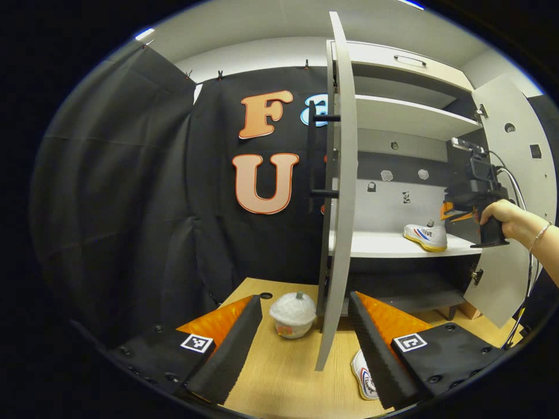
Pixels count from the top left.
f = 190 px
(1) Pixel column 184, row 213 and pixel column 255, row 303: which one is nearer to the camera?
A: pixel column 184, row 213 B: pixel column 255, row 303
Solution: B
(2) Pixel column 204, row 87 closer than 0.4 meters to the lens?
A: Yes B: No
Solution: B
(3) Depth reading at pixel column 240, row 132?
A: 0.841 meters B: 1.759 meters
Solution: A
(4) Can you tell how far pixel column 265, row 225 is from the camera?
A: 0.571 meters B: 0.837 meters C: 1.227 meters
Solution: B
(5) distance from camera to pixel column 188, row 309?
A: 1.274 meters B: 0.706 meters
Solution: B
(6) Straight-line distance, pixel column 204, row 87 to pixel column 240, row 132?
A: 0.541 meters B: 0.929 meters C: 1.597 meters
Solution: A
(7) what is distance of pixel column 275, row 198 to the camera
A: 2.039 meters B: 0.510 meters C: 0.809 meters D: 1.285 meters
Solution: C
